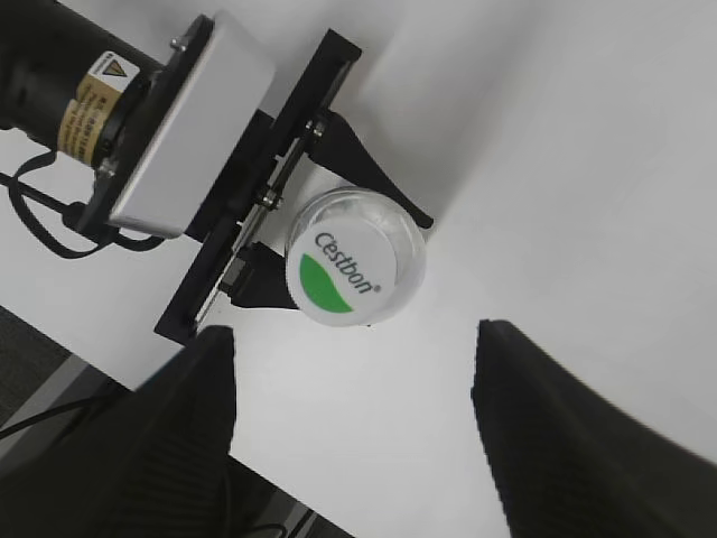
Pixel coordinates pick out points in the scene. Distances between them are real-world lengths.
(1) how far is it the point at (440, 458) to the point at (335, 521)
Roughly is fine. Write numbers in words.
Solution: eight centimetres
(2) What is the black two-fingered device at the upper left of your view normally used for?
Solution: Gripping and holding objects
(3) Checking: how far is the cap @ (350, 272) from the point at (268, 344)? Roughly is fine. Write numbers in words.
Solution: twenty centimetres
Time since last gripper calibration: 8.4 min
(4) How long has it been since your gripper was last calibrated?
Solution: My gripper was last calibrated 8.4 minutes ago.
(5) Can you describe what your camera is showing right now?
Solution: Looking down at a pale surface, I see a bottle with a printed cap between the black fingers of a robot gripper, with two dark, blurry fingertips in the foreground.
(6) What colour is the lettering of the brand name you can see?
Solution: Dark green
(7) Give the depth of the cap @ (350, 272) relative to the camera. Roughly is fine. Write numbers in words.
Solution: fourteen centimetres
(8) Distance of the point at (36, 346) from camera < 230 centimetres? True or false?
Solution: true
